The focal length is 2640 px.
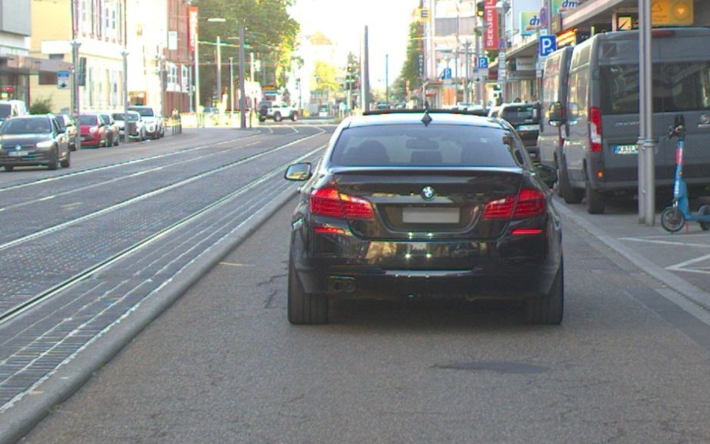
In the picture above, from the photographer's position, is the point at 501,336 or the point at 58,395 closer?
the point at 58,395

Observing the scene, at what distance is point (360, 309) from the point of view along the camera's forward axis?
17554mm

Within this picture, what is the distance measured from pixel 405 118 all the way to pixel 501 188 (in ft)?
6.28

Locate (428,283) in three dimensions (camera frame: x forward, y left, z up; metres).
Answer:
(16.85, -0.47, -0.39)

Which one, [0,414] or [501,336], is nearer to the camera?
[0,414]

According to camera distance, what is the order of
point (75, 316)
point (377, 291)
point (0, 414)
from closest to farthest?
1. point (0, 414)
2. point (377, 291)
3. point (75, 316)

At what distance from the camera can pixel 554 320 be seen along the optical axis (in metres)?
17.5

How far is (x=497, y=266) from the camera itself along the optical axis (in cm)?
1683

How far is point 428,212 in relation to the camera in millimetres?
16677

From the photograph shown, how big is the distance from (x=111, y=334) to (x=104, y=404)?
317 centimetres

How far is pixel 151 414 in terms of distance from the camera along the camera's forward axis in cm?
1349

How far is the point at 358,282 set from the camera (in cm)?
1682

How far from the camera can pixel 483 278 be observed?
16813 millimetres

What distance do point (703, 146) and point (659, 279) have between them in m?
6.23

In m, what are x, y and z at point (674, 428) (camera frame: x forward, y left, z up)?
(12.73, -1.54, -0.99)

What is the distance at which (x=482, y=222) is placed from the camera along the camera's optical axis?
16808mm

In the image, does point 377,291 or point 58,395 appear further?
point 377,291

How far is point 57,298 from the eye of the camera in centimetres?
2017

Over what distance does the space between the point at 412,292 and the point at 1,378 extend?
3.36 m

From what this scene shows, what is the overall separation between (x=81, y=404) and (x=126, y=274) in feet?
31.6

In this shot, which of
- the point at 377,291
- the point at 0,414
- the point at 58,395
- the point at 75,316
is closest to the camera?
the point at 0,414

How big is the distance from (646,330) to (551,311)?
5.56 feet

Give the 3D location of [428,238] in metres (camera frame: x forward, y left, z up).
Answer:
(16.74, -0.46, -0.10)
